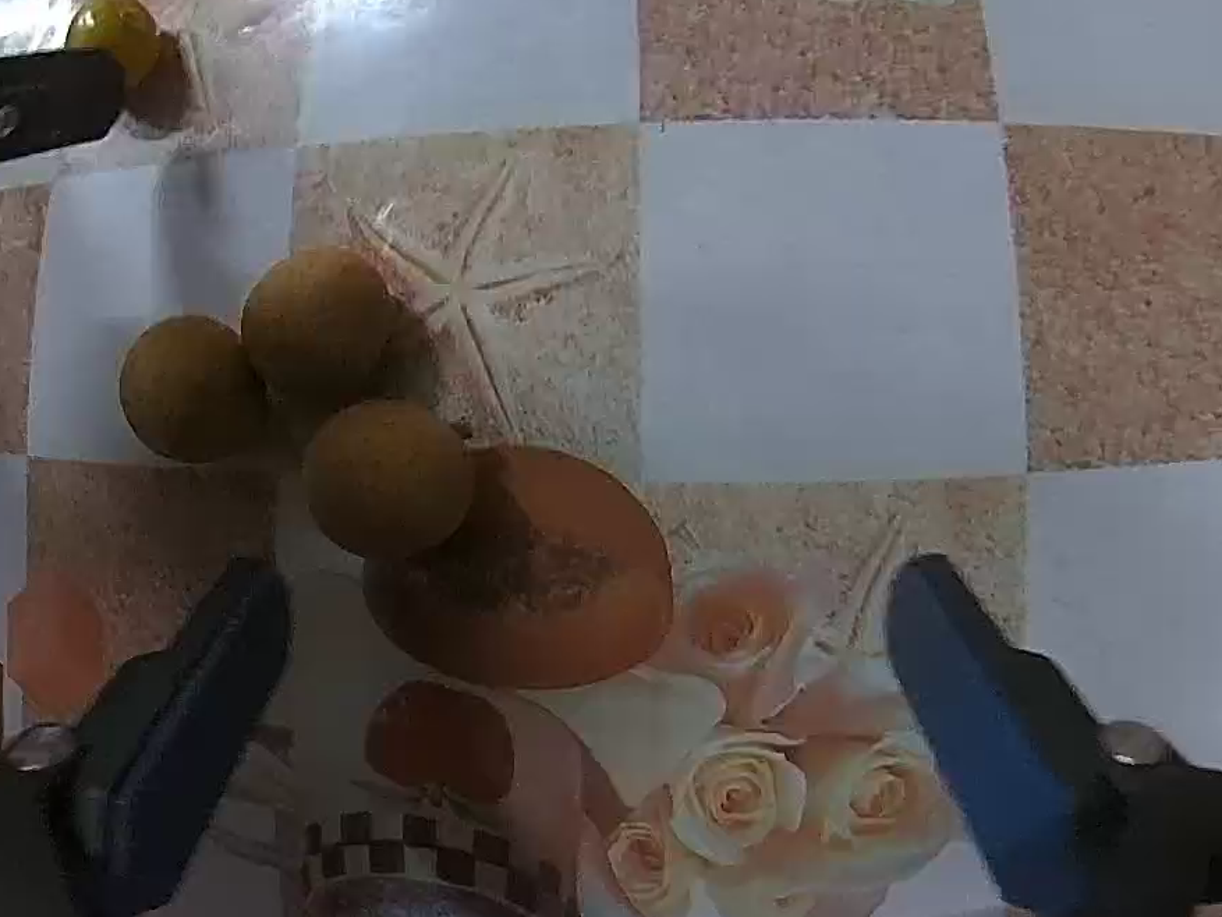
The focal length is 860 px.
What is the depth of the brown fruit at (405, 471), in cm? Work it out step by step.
Physical size ≈ 2.6 cm
Endpoints: (311, 508), (465, 448)
Size in pixels = √((465 − 311)² + (508 − 448)²) = 165 px
Depth = focal length × physical size / size in pixels = 860 × 2.6 / 165 = 13.6 cm
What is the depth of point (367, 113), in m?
0.157
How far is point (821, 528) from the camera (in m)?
0.135
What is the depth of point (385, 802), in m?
0.134
